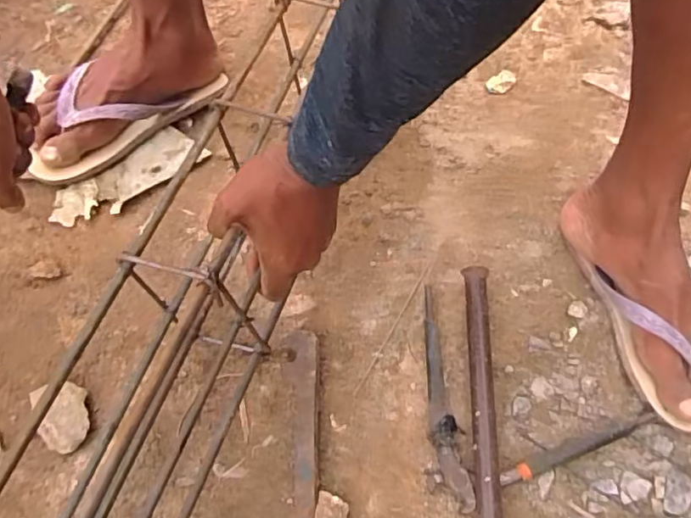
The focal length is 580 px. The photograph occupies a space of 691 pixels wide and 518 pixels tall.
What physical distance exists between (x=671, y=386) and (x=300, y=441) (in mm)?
341

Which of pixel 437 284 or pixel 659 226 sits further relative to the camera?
pixel 437 284

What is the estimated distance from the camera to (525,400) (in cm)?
54.3

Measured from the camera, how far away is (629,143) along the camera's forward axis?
1.684ft

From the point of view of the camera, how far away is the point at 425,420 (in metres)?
0.538

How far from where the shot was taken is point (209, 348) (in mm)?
577

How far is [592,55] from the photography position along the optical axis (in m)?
0.768

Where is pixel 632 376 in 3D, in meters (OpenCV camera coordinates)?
(0.275, 0.113, 0.541)

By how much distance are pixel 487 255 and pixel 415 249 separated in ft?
0.254

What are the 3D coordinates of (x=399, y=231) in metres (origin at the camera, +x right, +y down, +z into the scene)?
(0.060, -0.030, 0.643)

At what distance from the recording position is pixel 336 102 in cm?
37.7

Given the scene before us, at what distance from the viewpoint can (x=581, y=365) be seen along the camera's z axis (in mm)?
557

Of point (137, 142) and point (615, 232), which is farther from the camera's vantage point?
point (137, 142)

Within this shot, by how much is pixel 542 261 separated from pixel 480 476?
24.0cm

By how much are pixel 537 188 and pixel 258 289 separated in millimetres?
350

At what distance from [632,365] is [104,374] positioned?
0.513 meters

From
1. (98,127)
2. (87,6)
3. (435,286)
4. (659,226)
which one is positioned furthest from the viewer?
(87,6)

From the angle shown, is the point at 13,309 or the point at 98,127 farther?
the point at 98,127

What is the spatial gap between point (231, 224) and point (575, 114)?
47.7cm

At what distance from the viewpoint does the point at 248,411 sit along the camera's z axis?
1.821ft

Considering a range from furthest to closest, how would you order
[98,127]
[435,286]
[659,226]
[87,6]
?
[87,6] → [98,127] → [435,286] → [659,226]

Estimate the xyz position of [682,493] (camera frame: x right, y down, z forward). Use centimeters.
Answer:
(30.0, 20.9, 49.7)

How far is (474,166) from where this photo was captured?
2.231 feet
